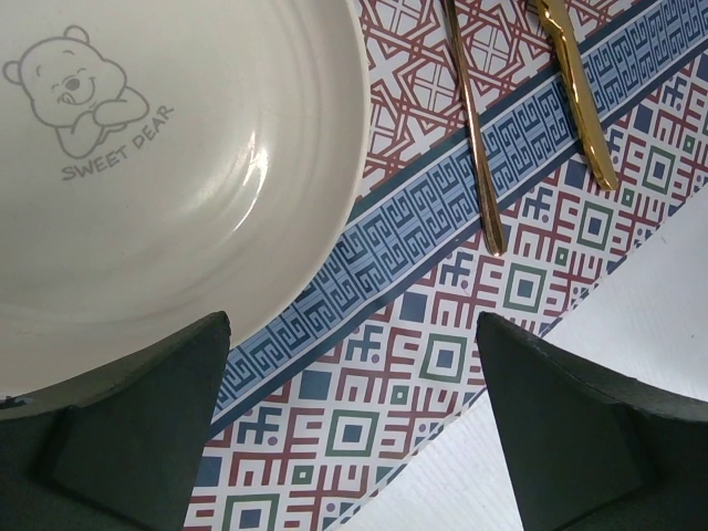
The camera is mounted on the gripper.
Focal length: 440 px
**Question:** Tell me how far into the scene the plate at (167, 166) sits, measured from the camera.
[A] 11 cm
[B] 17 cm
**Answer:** [B] 17 cm

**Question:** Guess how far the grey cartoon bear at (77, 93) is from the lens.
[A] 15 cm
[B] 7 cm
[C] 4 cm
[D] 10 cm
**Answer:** [A] 15 cm

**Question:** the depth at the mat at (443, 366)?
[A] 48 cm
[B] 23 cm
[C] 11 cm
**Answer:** [B] 23 cm

